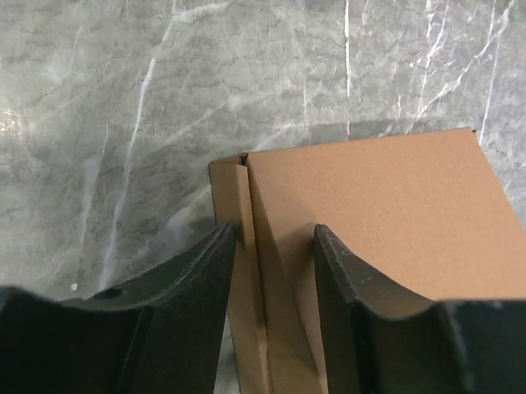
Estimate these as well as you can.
**Which way, and how far, should the hand shift sideways to be centered on the box located at (x=418, y=204)?**
Just about 75 millimetres to the right.

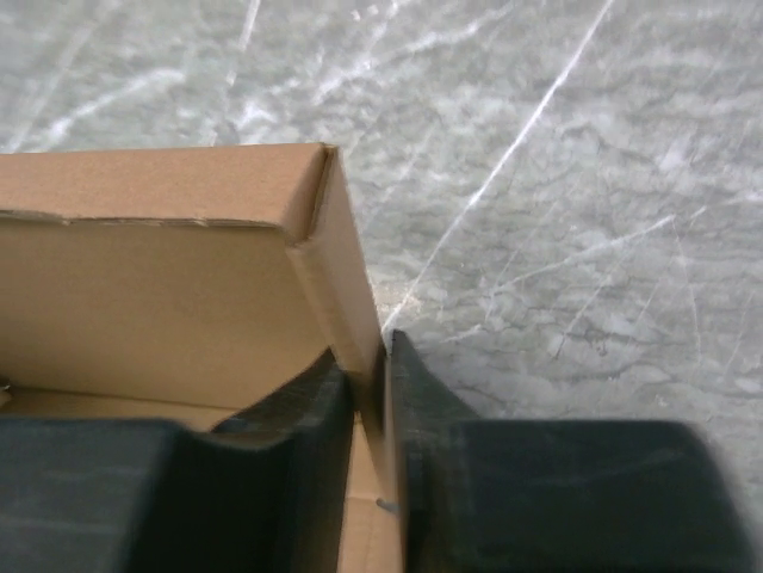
**Which way, and how far, should the hand shift sideways to be centered on the box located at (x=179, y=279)?**
Just about 57 millimetres to the left.

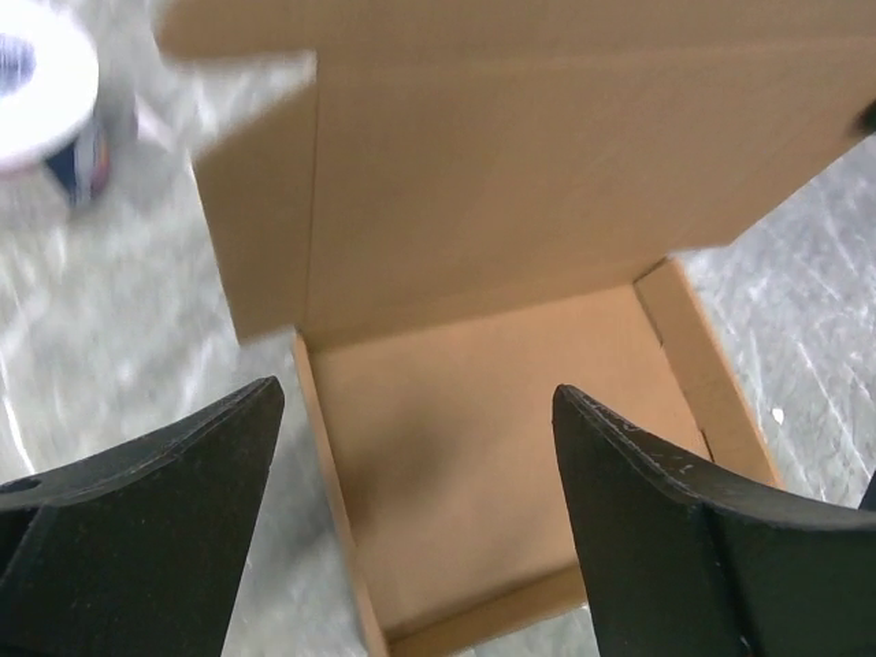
**Which way, and how far, should the hand shift sideways to be centered on the lid located at (x=47, y=51)?**
Just about 133 millimetres to the left.

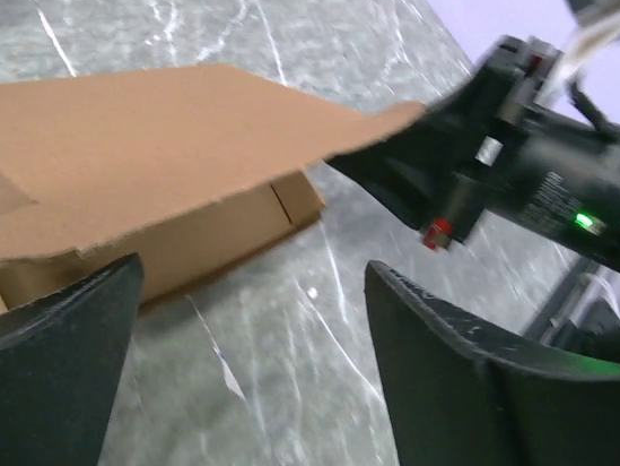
**Which way, and how far, should the hand shift sideways to be centered on the box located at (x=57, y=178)?**
Just about 63 millimetres to the left.

